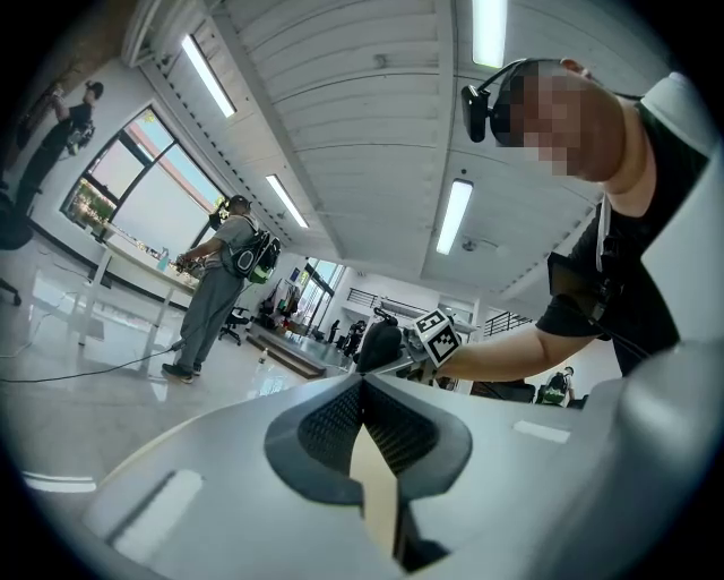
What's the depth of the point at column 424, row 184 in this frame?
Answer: 182.3 cm
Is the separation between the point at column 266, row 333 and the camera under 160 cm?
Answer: nope
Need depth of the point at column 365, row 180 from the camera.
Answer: 211.1 cm
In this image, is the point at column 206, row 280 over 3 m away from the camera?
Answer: nope
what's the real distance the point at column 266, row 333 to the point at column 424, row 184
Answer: 449.5 cm
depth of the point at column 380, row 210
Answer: 253.1 cm
